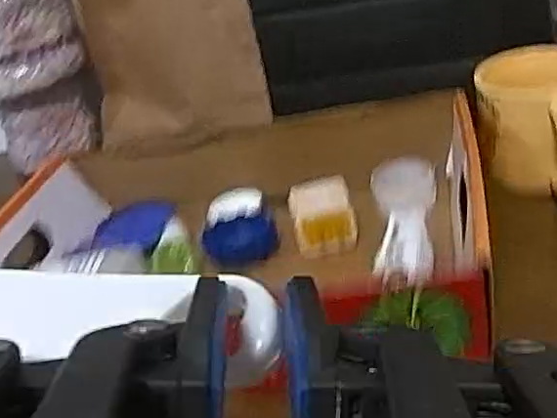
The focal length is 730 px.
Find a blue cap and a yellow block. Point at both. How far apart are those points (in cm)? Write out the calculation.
Blue cap: pixel (239, 225), depth ≈ 50.5 cm
Yellow block: pixel (322, 217), depth ≈ 47.4 cm
Difference across the image ≈ 5.6 cm
Depth difference = 50.5 - 47.4 = 3.1 cm
Straight-line distance = √(difference across the image² + depth difference²) = √(5.6² + 3.1²) = 6.4 cm
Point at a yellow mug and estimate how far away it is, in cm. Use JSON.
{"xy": [537, 122], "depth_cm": 46.0}
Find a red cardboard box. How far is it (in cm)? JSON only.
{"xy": [474, 200], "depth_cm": 36.1}
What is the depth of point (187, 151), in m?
0.568
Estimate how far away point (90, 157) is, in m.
0.590
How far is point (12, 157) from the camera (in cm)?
78.7
